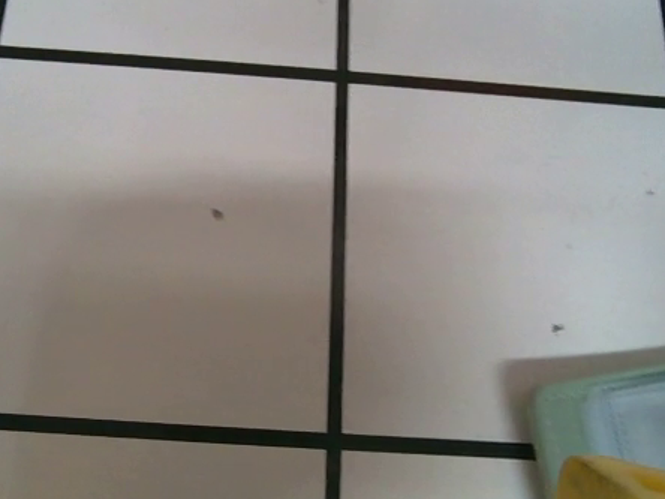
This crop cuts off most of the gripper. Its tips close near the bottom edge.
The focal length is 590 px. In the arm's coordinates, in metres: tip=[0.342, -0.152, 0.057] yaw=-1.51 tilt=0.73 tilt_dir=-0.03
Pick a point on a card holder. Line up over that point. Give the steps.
Card holder: at (662, 406)
Where the gripper would land: (245, 465)
Error right in the image ≈ 0.107 m
Error up in the image ≈ 0.014 m
Image right, in the arm's axes = (cos(yaw), sin(yaw)) = (cos(-1.51), sin(-1.51)) = (0.061, -0.998)
Image up, in the arm's axes = (-sin(yaw), cos(yaw)) = (0.998, 0.061)
Move = error right × image right + error up × image up = 0.107 × (0.061, -0.998) + 0.014 × (0.998, 0.061) = (0.020, -0.106) m
New position = tip + move = (0.342, -0.152) + (0.020, -0.106) = (0.362, -0.258) m
Distance to move = √(0.020² + (-0.106)²) = 0.108 m
Already lined up (within 0.02 m)? 0.108 ≥ 0.02, so no
